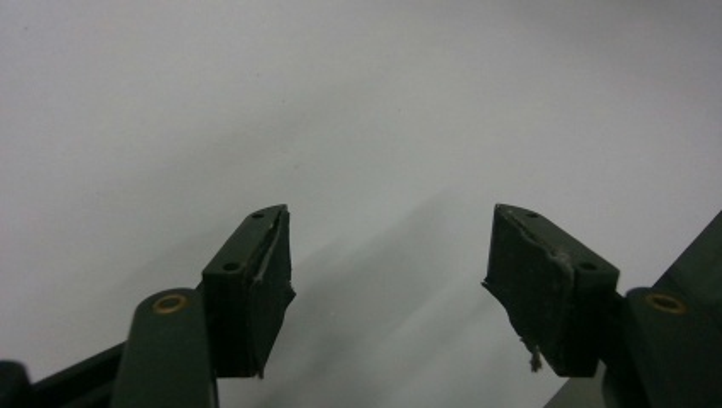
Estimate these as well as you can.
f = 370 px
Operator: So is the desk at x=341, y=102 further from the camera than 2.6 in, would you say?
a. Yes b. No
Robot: a
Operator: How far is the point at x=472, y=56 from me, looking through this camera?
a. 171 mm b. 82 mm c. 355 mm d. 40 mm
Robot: a
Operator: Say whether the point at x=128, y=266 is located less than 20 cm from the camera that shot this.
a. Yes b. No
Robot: a
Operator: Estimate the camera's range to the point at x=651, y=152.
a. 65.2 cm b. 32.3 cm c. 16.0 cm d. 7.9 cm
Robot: c
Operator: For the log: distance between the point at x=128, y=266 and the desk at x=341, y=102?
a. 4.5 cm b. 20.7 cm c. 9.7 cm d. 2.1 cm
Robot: c
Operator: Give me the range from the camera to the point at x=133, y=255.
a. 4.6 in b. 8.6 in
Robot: a
